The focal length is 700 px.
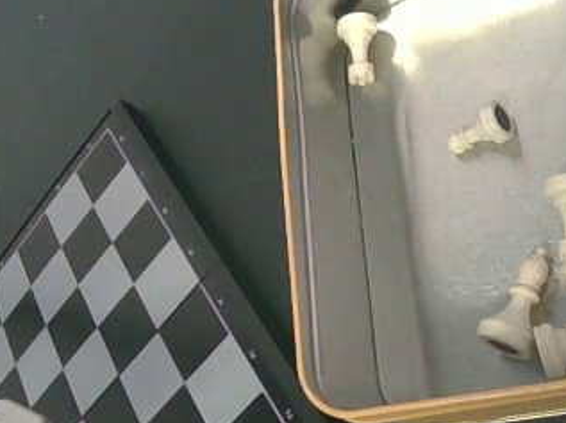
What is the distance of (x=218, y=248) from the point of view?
337 mm

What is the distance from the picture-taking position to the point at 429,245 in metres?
0.266

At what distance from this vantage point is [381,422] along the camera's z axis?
20.9 centimetres

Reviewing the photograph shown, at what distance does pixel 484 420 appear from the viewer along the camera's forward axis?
0.227m

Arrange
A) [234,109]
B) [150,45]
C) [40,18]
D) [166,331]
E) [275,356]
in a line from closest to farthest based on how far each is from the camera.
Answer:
[275,356] < [166,331] < [234,109] < [150,45] < [40,18]

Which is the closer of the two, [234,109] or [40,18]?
[234,109]

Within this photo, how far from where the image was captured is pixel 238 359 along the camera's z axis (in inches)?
11.47

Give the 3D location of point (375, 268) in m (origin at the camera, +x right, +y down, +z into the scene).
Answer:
(0.037, 0.023, 0.276)

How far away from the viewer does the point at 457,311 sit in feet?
0.820

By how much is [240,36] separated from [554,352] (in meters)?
0.237

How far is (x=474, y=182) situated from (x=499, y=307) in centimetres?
5.0

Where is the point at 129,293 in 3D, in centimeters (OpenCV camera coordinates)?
(-7.6, 4.1, 34.6)

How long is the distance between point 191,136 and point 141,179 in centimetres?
3.5

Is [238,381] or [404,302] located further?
[238,381]

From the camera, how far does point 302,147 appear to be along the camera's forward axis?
26.2cm

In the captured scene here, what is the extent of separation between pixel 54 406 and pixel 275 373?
14.4 centimetres

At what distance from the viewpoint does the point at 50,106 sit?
1.562 feet

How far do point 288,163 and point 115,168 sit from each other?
163mm

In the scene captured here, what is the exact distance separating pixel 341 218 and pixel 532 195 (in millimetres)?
71

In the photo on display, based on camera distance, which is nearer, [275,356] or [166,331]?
[275,356]

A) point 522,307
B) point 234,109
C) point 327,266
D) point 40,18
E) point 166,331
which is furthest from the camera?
point 40,18

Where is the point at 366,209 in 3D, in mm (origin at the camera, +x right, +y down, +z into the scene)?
(35, 0, 289)

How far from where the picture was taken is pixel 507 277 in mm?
243
